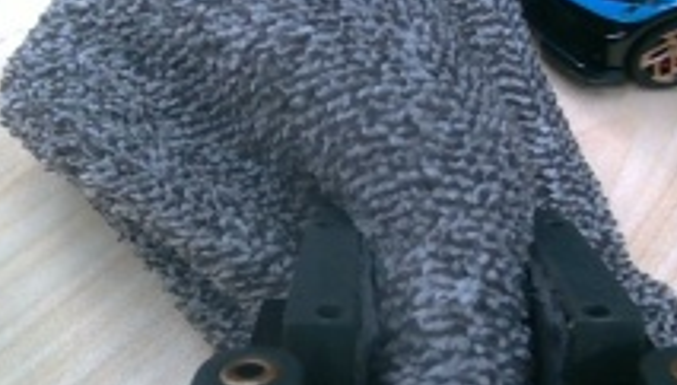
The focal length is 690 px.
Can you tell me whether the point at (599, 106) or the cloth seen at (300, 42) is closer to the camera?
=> The cloth seen at (300, 42).
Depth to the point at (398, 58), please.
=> 93 millimeters.
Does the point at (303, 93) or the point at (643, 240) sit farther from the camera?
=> The point at (643, 240).
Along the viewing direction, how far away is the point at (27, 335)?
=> 130 millimeters.
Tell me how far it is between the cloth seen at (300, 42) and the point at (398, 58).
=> 13 millimeters.
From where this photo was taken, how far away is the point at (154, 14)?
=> 99 millimeters.
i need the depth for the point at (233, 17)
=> 96 millimeters.
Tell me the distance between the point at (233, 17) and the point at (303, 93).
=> 15 millimeters.
